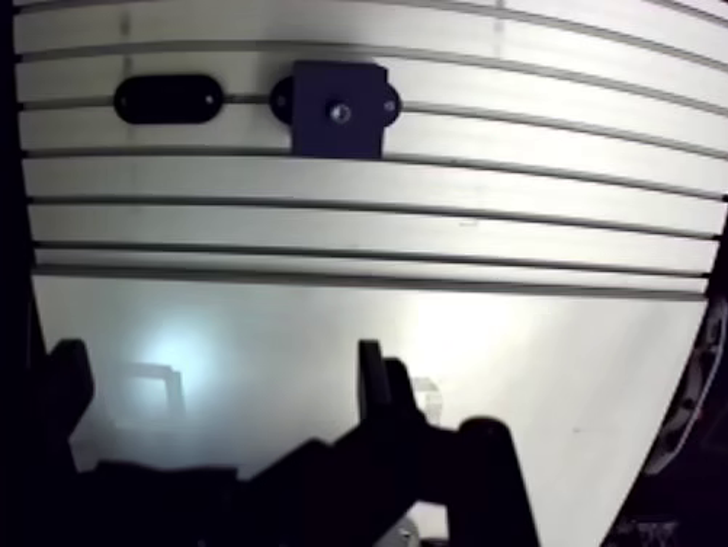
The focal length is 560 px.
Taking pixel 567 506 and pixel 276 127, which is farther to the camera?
pixel 567 506

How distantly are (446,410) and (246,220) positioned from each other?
316mm

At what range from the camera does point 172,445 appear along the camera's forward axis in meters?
0.63

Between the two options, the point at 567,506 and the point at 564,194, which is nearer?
the point at 564,194

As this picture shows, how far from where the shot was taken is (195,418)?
24.13 inches

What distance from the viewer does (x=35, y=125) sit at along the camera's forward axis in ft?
1.55

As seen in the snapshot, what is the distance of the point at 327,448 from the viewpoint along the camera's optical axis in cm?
10.4

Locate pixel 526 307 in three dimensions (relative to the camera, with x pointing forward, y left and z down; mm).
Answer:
(588, -177, 36)

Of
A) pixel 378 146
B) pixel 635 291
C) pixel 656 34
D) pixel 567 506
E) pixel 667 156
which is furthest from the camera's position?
pixel 567 506

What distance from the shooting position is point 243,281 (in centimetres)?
55.2

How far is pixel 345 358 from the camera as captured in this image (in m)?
0.60

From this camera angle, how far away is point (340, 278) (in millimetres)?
566

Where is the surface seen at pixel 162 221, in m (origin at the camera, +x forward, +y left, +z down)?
(0.527, 0.200, -0.052)

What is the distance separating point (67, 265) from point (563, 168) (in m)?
0.53

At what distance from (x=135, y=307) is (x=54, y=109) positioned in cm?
22.4

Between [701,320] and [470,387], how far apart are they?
32.3 centimetres

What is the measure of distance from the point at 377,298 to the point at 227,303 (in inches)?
6.02

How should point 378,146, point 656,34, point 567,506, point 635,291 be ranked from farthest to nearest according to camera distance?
point 567,506 → point 635,291 → point 656,34 → point 378,146

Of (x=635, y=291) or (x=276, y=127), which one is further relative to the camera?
(x=635, y=291)

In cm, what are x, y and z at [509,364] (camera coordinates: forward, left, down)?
(61.5, -16.6, 10.2)

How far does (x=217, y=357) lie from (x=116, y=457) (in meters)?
0.22

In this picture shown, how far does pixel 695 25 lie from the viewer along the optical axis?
1.568 ft

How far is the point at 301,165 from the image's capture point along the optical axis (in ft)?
1.70
